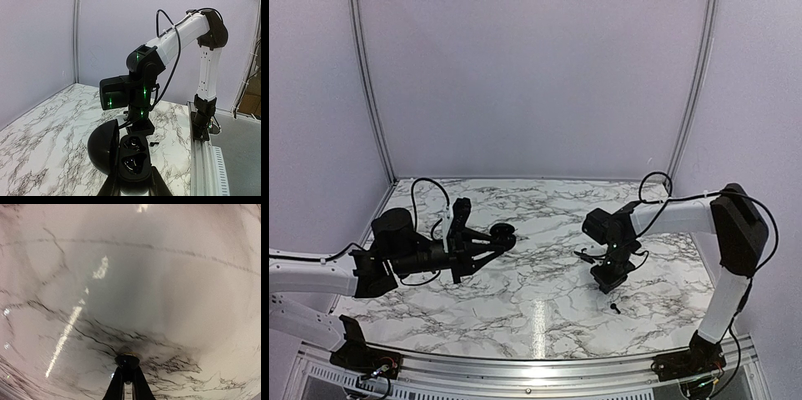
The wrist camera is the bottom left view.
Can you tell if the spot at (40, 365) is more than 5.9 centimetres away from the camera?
yes
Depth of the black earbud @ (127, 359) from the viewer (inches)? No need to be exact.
3 inches
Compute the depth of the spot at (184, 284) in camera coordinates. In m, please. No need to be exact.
0.06 metres
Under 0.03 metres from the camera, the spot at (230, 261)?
no
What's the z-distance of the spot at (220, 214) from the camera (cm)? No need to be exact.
5 centimetres
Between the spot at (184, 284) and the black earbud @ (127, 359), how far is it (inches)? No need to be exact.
2 inches
